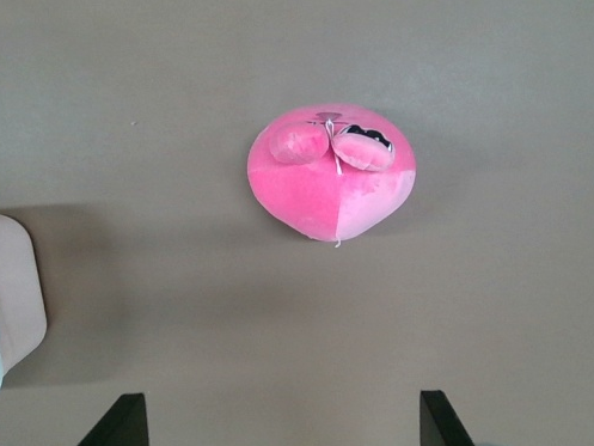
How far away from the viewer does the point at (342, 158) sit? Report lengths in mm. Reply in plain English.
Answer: I'd say 417 mm.
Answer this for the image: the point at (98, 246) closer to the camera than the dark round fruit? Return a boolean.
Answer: I can't find the dark round fruit in this picture.
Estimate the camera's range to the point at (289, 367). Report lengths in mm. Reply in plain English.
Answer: Around 639 mm.
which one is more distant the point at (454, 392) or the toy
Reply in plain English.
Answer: the point at (454, 392)
